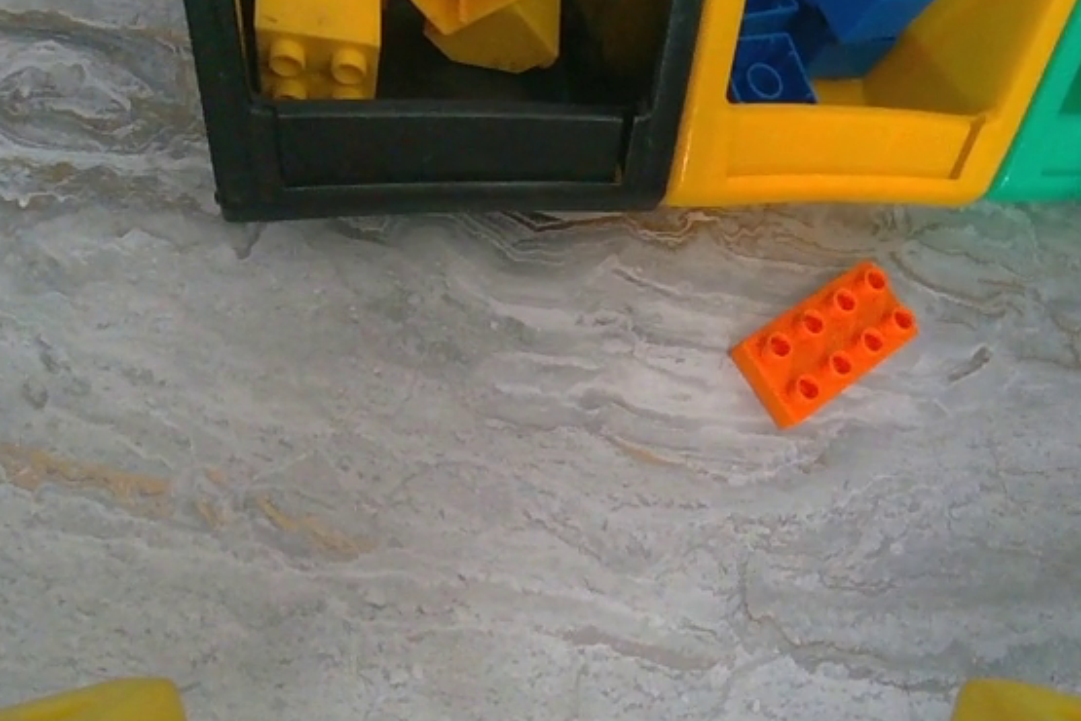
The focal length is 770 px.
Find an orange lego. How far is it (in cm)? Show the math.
Pixel: (846, 328)
Edge pixels: (800, 304), (853, 381)
Size in the image = sqrt((853 - 800)^2 + (381 - 304)^2) = 93 px
Physical size ≈ 3.0 cm
Depth = focal length * physical size / size in the image = 770 * 3.0 / 93 = 24.8 cm
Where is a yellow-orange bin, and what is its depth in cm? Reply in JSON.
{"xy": [920, 131], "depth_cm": 23.7}
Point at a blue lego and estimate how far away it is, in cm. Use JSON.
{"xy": [867, 4], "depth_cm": 23.9}
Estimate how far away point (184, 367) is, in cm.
20.2
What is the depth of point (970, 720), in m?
0.089
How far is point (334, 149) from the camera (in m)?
0.187
